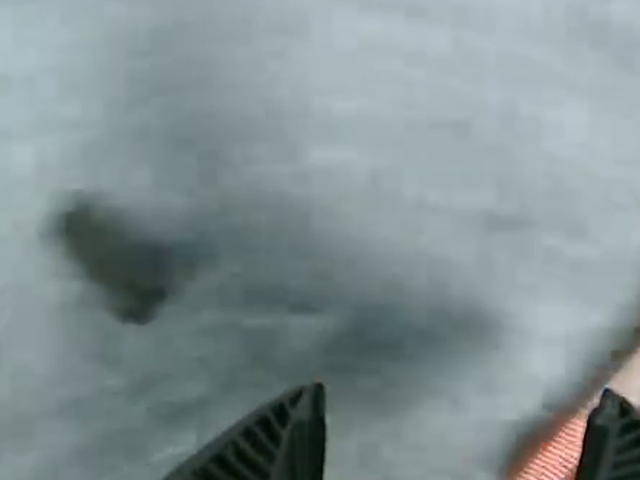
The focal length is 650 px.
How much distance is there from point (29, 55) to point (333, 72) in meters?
0.100

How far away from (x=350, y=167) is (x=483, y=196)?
3.7cm

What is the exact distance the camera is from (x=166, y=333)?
0.187 m

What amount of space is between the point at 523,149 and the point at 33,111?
0.149 meters

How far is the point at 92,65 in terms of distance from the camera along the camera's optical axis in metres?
0.211

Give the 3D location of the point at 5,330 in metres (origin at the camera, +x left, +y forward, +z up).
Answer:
(0.093, 0.201, -0.027)

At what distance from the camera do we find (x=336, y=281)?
6.88 inches

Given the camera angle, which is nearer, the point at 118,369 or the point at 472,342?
the point at 472,342

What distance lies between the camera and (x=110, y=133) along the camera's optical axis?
20.4 centimetres

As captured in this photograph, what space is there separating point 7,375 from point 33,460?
0.026 metres

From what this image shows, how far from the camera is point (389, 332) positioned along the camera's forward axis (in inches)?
6.62

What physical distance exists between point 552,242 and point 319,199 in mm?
63

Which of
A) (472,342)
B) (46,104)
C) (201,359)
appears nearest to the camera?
(472,342)

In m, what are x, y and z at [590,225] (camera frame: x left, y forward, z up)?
(-0.068, 0.159, 0.004)

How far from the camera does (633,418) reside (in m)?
0.109

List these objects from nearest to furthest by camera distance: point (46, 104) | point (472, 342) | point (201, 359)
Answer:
point (472, 342)
point (201, 359)
point (46, 104)

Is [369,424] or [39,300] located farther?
[39,300]

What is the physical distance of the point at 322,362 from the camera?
17.2cm

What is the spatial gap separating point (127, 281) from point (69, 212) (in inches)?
1.16

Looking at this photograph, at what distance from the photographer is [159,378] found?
0.185m

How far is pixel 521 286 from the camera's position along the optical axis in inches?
6.34

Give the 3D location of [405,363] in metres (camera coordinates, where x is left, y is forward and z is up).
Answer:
(-0.022, 0.165, -0.032)

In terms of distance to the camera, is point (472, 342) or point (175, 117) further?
point (175, 117)
